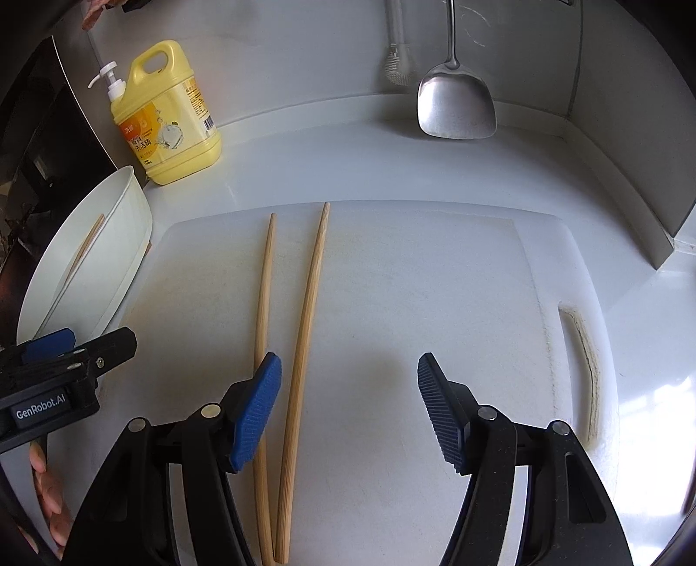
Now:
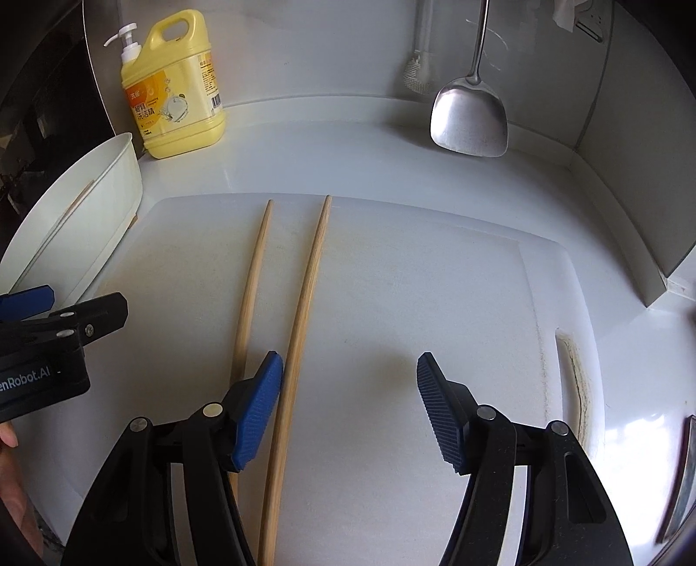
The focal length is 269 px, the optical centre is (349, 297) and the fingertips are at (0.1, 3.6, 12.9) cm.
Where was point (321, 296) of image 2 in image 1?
[323, 297]
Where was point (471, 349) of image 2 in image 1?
[470, 331]
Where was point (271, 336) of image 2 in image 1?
[281, 339]
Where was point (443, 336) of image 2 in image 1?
[441, 321]
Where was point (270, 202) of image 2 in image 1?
[273, 215]
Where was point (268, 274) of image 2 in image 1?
[277, 282]
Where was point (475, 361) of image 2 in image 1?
[475, 342]
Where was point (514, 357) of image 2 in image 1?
[515, 334]
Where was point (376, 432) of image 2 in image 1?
[382, 423]
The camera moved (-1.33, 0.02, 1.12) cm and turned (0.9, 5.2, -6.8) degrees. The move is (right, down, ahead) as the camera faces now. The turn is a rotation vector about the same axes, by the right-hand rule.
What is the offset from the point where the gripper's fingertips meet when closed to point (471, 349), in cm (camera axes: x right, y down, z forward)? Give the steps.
In image 1: (470, 331)
Lens distortion: small
With the camera's turn undone = (470, 331) rotated by (-0.9, -5.2, 6.8) degrees = (437, 346)
Parallax in x = 437 - 471 = -34 px
Pixels from centre = 437 - 349 = 88 px
Depth = (focal length * move right - pixels from centre * move ahead) / parallax = (269 * (-1.33) - 88 * 1.12) / (-34) = (-357.77 - 98.56) / (-34) = -456.33 / (-34) = 13.4 cm
Right of the camera: about 6.6 cm
Down from the camera: about 2.9 cm
From the fingertips = (right, down, depth) - fingertips = (6.6, 2.9, 13.4) - (0.1, 3.6, 12.9) = (6.5, -0.7, 0.5) cm
If I closed now, would that point be between the fingertips? no
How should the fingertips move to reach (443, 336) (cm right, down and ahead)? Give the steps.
In image 1: (441, 321)
Lens distortion: small
With the camera's turn undone = (441, 321) rotated by (-0.9, -5.2, 6.8) degrees = (411, 334)
Parallax in x = 411 - 443 = -32 px
Pixels from centre = 411 - 349 = 62 px
Depth = (focal length * move right - pixels from centre * move ahead) / parallax = (269 * (-1.33) - 62 * 1.12) / (-32) = (-357.77 - 69.44) / (-32) = -427.21 / (-32) = 13.4 cm
Right of the camera: about 4.9 cm
Down from the camera: about 2.0 cm
From the fingertips = (right, down, depth) - fingertips = (4.9, 2.0, 13.4) - (0.1, 3.6, 12.9) = (4.8, -1.6, 0.5) cm
If I closed now, would that point be between the fingertips? maybe
